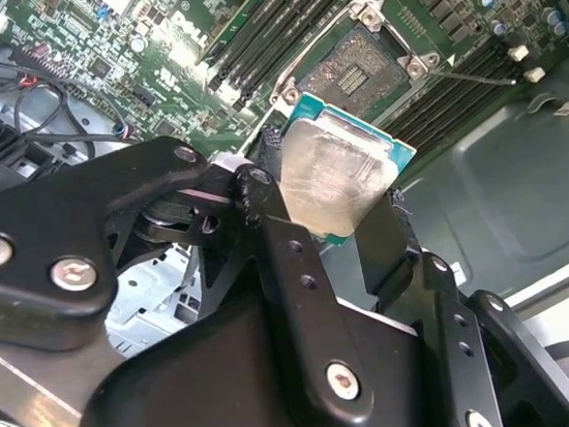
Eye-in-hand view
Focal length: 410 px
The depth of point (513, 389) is 9 centimeters.
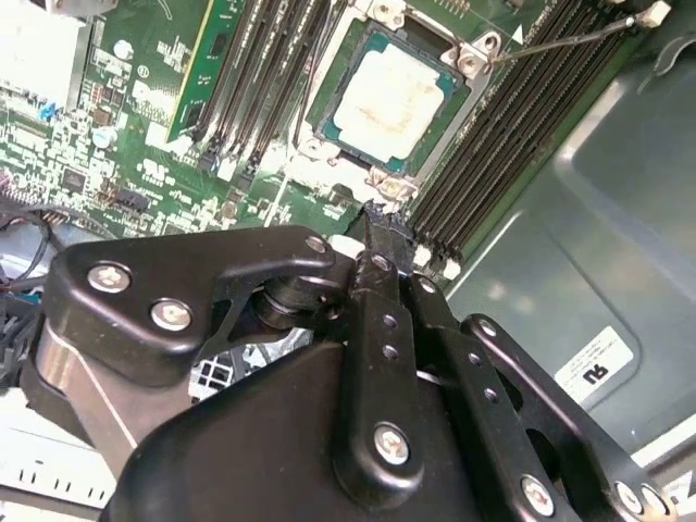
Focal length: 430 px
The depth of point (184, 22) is 19 centimeters.
